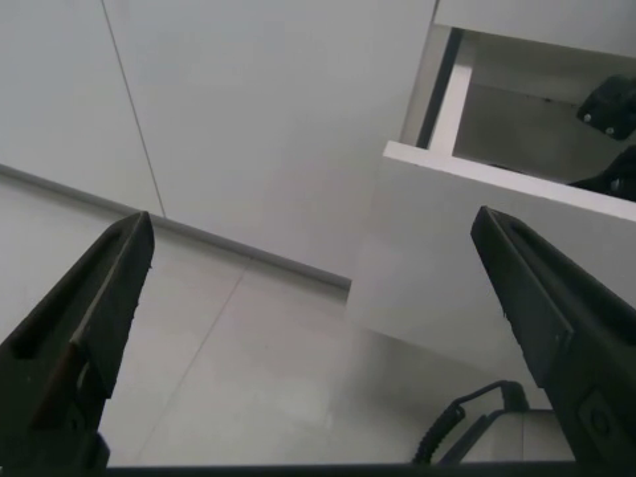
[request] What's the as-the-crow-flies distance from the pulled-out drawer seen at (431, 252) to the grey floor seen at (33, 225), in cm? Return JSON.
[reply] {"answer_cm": 87.4}
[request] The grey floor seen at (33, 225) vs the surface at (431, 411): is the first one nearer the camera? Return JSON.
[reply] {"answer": false}
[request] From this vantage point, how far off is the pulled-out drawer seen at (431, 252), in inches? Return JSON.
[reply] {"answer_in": 13.2}
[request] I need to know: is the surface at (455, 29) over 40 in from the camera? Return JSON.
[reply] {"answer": false}
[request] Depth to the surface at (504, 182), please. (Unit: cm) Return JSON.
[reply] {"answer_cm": 28.0}
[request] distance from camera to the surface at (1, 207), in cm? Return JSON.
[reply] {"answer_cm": 90.0}
